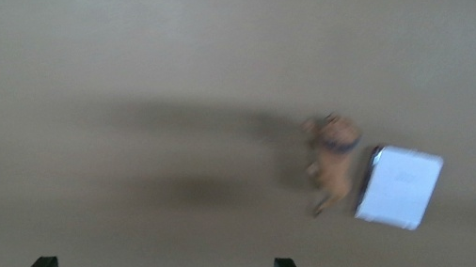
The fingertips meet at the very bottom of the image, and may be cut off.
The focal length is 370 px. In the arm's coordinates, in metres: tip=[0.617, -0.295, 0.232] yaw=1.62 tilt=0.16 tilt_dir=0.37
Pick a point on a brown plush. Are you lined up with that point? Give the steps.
Brown plush: pixel (334, 133)
Spot straight below the gripper: (169, 133)
Offset right in the picture ≈ 0.158 m
Offset up in the picture ≈ 0.009 m
Picture right, in the arm's axes = (cos(yaw), sin(yaw)) = (cos(1.62), sin(1.62)) = (-0.049, 0.999)
Picture up, in the arm's axes = (-sin(yaw), cos(yaw)) = (-0.999, -0.049)
Move = offset right * picture right + offset up * picture up = 0.158 * (-0.049, 0.999) + 0.009 * (-0.999, -0.049) = (-0.017, 0.157) m
New position = tip + move = (0.617, -0.295) + (-0.017, 0.157) = (0.600, -0.138) m
Distance to move = sqrt((-0.017)^2 + 0.157^2) = 0.158 m
Lined up (within 0.02 m)? 0.158 >= 0.02, so no
